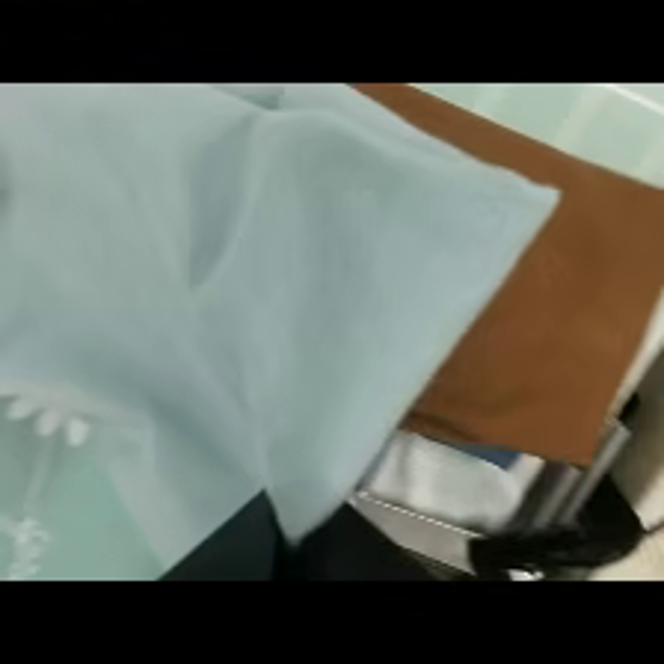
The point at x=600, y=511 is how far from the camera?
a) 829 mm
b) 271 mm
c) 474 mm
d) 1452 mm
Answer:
c)
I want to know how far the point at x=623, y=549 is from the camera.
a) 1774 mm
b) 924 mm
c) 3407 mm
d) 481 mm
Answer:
d)
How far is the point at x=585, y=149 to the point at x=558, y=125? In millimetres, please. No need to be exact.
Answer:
22 mm.
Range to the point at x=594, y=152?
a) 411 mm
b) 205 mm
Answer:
a)
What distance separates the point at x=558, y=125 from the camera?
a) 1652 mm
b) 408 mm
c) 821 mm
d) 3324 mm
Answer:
b)
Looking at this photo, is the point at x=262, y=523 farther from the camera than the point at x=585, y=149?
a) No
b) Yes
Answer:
a)
